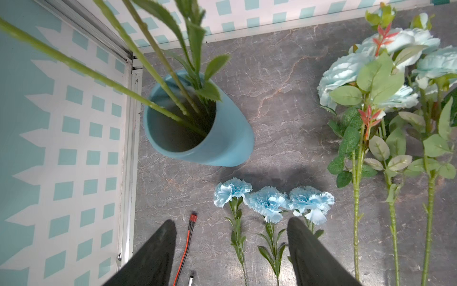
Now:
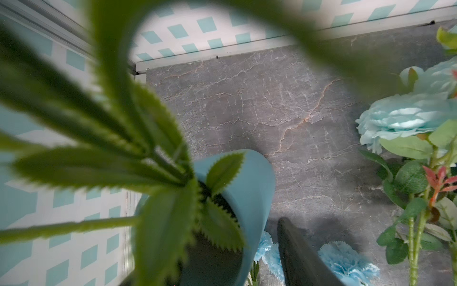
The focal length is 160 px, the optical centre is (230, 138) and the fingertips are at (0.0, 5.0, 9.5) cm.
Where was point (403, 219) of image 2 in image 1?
[349, 155]
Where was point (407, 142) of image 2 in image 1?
[346, 91]
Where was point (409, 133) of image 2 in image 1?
[344, 82]
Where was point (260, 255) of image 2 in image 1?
[240, 194]
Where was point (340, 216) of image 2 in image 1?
[307, 166]
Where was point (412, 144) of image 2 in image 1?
[349, 92]
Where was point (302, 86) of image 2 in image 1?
[276, 63]
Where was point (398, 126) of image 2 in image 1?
[337, 77]
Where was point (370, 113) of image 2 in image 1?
[323, 77]
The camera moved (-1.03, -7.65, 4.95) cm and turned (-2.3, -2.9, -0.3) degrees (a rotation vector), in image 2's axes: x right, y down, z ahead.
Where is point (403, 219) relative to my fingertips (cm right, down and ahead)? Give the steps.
Same point in image 1: (349, 155)
Lens distortion: small
Corrected for the turn = (349, 155) rotated by (2.3, 2.9, 0.3) degrees = (362, 150)
Shift in y = 150 - 219 = -69 px
Pixels from centre = 150 - 138 = 12 px
Depth = (focal length * move down - pixels from centre * move ahead) / shift = (160 * (-7.65) - 12 * 4.95) / (-69) = (-1224 - 59.4) / (-69) = -1283.4 / (-69) = 18.6 cm
Right of the camera: about 20.2 cm
Down from the camera: about 8.9 cm
From the fingertips = (right, down, depth) - fingertips = (20.2, 8.9, 18.6) - (0.0, 5.0, 9.5) = (20.2, 3.9, 9.1) cm
Is that point where the fingertips would close? no
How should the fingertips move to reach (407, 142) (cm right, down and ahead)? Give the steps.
Same point in image 1: (346, 91)
Lens distortion: small, but non-square pixels can throw off triangulation
Depth by eye: about 17.1 cm
Right of the camera = (x - centre x) * depth / focal length = (407 - 230) * 17.1 / 160 = 18.9 cm
Down from the camera = (y - centre y) * depth / focal length = (142 - 138) * 17.1 / 160 = 0.4 cm
From the fingertips = (right, down, depth) - fingertips = (18.9, 0.4, 17.1) - (0.0, 5.0, 9.5) = (18.9, -4.6, 7.6) cm
Is that point where the fingertips would close? no
